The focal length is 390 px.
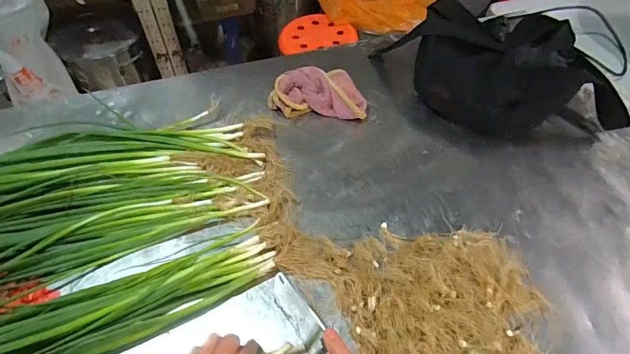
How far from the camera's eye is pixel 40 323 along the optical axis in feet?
1.340

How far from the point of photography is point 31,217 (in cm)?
47.3

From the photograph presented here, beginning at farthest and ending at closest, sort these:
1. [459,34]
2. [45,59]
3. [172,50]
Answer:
[172,50], [45,59], [459,34]

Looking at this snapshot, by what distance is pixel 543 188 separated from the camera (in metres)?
0.540

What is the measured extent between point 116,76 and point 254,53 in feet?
1.594

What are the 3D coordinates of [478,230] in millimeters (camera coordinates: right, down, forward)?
(211, 69, 510)

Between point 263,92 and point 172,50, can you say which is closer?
point 263,92

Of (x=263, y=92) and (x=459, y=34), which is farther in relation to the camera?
(x=263, y=92)

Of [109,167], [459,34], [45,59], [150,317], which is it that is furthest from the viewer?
[45,59]

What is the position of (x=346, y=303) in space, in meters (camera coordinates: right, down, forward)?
(0.036, 0.144, 0.450)

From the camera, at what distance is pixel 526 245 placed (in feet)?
1.652

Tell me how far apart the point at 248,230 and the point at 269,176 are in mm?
83

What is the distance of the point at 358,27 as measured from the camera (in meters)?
1.246

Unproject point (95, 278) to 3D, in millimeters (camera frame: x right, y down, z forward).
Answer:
(-259, 120, 465)

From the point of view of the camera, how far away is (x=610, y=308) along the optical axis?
44.9 centimetres

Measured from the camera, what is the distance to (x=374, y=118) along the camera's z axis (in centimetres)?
61.9

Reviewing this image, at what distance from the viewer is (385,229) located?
0.509 m

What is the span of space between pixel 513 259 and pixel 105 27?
1265 mm

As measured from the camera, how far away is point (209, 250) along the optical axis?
47.2cm

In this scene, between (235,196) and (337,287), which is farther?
(235,196)

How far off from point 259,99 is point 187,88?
12.8 cm

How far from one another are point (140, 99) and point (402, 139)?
0.418 m

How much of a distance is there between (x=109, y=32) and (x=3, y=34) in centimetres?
38.3
